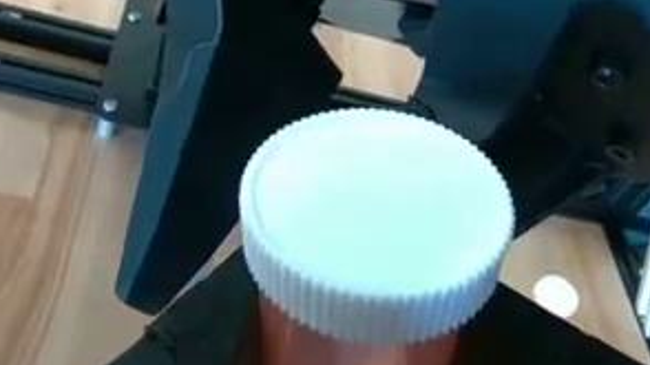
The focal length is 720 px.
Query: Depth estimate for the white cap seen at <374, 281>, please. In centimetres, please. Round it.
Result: About 7cm
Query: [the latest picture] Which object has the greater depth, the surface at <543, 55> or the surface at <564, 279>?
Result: The surface at <564, 279>
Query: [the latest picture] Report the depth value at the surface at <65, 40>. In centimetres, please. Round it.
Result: About 52cm
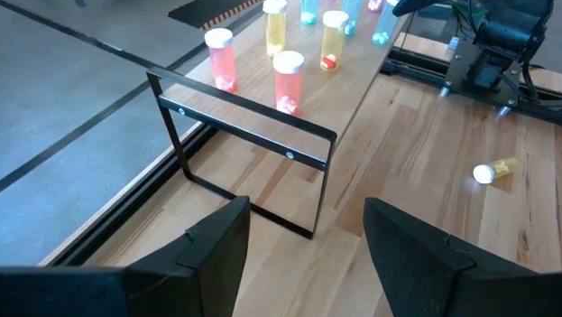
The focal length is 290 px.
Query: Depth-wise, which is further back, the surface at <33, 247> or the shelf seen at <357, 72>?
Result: The surface at <33, 247>
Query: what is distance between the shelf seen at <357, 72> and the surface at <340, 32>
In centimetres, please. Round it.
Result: About 5cm
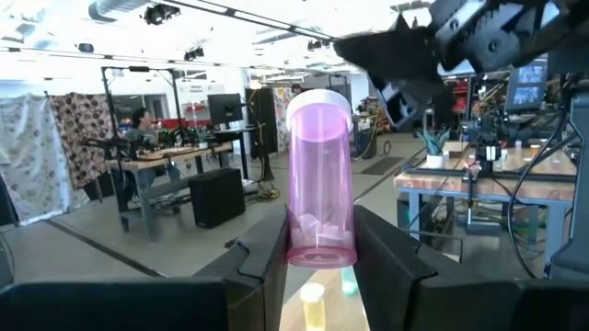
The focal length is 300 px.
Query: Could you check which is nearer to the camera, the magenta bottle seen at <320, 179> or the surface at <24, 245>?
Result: The magenta bottle seen at <320, 179>
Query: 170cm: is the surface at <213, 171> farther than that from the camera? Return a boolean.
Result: True
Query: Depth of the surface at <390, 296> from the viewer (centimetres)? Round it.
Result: About 7cm
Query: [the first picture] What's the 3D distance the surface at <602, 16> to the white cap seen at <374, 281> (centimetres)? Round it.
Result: About 9cm
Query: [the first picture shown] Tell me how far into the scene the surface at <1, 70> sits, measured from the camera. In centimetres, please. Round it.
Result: About 49cm
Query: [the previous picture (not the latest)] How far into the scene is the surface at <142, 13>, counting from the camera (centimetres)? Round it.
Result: About 257cm
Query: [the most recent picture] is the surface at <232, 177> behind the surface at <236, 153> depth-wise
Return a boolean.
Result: False
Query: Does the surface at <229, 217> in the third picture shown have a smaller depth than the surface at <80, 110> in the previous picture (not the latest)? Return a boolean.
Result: False
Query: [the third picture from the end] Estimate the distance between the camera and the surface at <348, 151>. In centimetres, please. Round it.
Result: About 8cm
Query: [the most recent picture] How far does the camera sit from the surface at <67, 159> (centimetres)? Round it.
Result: About 358cm
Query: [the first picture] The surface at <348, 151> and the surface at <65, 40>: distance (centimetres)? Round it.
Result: About 49cm
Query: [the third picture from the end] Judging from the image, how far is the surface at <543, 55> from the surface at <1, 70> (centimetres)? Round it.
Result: About 44cm
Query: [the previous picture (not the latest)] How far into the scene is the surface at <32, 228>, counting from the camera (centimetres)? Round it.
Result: About 126cm
